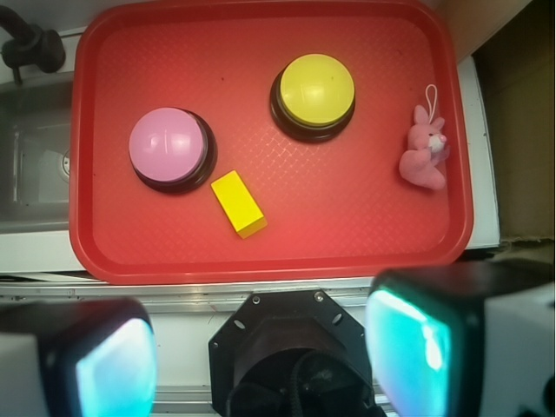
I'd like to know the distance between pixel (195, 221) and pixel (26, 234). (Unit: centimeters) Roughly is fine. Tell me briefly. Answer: A straight line from pixel (195, 221) to pixel (26, 234) would be 18 centimeters long.
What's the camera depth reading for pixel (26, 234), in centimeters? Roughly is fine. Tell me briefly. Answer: From the lens, pixel (26, 234) is about 29 centimeters away.
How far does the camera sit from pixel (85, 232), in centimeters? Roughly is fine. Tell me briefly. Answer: Pixel (85, 232) appears at a camera distance of 28 centimeters.
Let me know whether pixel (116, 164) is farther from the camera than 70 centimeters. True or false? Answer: false
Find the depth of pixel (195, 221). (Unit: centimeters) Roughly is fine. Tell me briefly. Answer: Looking through the camera, pixel (195, 221) is about 29 centimeters away.
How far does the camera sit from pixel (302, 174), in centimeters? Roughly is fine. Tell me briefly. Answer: In camera coordinates, pixel (302, 174) has a depth of 29 centimeters.
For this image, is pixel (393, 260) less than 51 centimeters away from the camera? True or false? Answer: true
